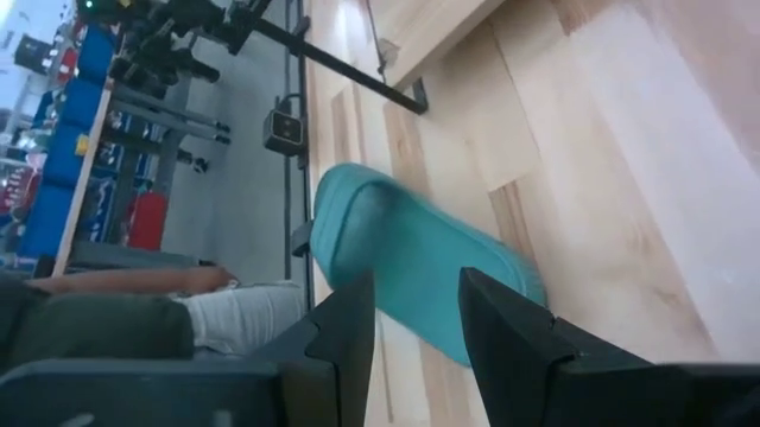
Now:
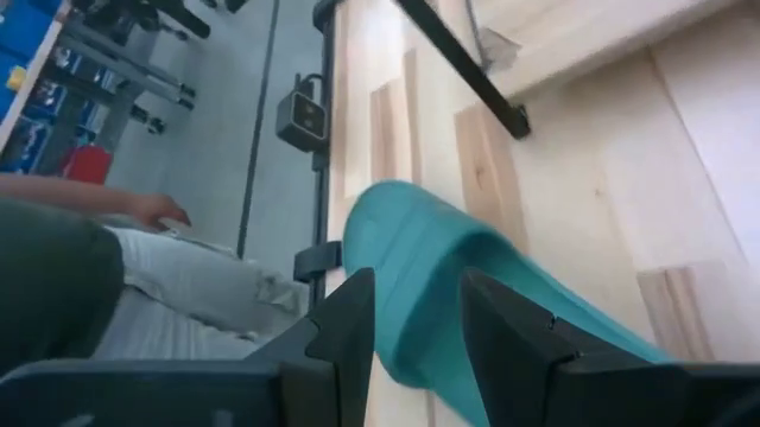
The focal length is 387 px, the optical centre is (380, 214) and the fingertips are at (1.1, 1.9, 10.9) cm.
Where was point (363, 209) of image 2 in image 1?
[323, 187]
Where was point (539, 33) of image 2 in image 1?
[409, 35]
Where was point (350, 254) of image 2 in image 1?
[317, 221]
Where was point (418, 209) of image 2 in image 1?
[347, 176]
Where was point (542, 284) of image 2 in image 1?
[437, 220]
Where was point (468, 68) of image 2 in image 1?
[355, 75]
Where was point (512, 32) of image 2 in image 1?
[395, 38]
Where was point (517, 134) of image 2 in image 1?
[418, 111]
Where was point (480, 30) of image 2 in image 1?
[378, 40]
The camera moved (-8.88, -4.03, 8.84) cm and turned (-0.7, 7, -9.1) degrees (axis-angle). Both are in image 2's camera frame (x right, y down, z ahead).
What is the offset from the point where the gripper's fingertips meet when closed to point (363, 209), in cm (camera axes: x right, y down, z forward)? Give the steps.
Match in image 1: (323, 187)
Lens distortion: small
Corrected for the turn = (323, 187) rotated by (0.7, -7, 9.1) degrees = (279, 169)
Parallax in x = 279 - 363 = -84 px
Pixels from centre = 279 - 380 = -101 px
Depth = (focal length · move right - pixels from centre · move ahead) / parallax = (387 · (-8.88) - (-101) · 8.84) / (-84) = (-3436.56 - (-892.84)) / (-84) = -2543.72 / (-84) = 30.3 cm
Right of the camera = (x - centre x) · depth / focal length = (363 - 380) · 30.3 / 387 = -1.3 cm
Down from the camera = (y - centre y) · depth / focal length = (209 - 214) · 30.3 / 387 = -0.4 cm
Offset = (right, down, depth) - fingertips = (-1.3, -0.4, 30.3) - (1.1, 1.9, 10.9) = (-2.4, -2.3, 19.4) cm
Between the fingers? no
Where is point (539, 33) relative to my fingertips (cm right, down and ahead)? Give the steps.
Match in image 1: (409, 35)
Lens distortion: small
Corrected for the turn = (409, 35) rotated by (0.7, -7, 9.1) degrees = (390, 33)
Parallax in x = 390 - 539 = -149 px
Pixels from centre = 390 - 380 = 10 px
Depth = (focal length · move right - pixels from centre · move ahead) / parallax = (387 · (-8.88) - 10 · 8.84) / (-149) = (-3436.56 - 88.4) / (-149) = -3524.96 / (-149) = 23.7 cm
Right of the camera = (x - centre x) · depth / focal length = (539 - 380) · 23.7 / 387 = 9.7 cm
Down from the camera = (y - centre y) · depth / focal length = (33 - 214) · 23.7 / 387 = -11.1 cm
Offset = (right, down, depth) - fingertips = (9.7, -11.1, 23.7) - (1.1, 1.9, 10.9) = (8.6, -13.0, 12.8) cm
Between the fingers? no
